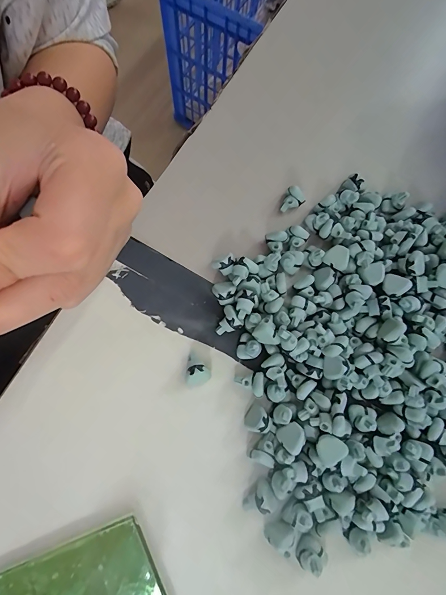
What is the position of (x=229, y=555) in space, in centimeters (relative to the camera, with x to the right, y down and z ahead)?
(0.3, 11.2, 14.4)

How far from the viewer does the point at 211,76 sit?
81.3cm

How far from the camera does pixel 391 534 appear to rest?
14.1cm

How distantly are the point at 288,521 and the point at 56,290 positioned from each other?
138 mm

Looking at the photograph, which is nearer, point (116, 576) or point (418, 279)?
point (116, 576)

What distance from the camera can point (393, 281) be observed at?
158mm

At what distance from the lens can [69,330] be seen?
16.0 centimetres

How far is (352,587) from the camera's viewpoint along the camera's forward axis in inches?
5.66

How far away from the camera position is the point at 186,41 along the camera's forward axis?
0.79 m

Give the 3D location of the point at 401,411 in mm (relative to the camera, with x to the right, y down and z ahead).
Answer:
(82, 52, 152)

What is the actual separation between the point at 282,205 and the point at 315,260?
37 mm

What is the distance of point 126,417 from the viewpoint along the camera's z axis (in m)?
0.15

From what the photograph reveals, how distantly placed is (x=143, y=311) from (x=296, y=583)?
0.14 m

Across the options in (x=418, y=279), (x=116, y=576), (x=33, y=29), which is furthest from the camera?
(x=33, y=29)

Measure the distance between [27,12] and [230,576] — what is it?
32.7 cm

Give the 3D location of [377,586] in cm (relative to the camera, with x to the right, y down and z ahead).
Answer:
(6.6, 12.3, 14.4)

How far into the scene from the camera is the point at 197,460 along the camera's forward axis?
0.495 ft

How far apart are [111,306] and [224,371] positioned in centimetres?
6.7

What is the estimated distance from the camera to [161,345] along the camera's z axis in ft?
0.53

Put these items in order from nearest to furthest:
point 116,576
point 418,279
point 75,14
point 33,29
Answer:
point 116,576, point 418,279, point 33,29, point 75,14

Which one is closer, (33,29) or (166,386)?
(166,386)
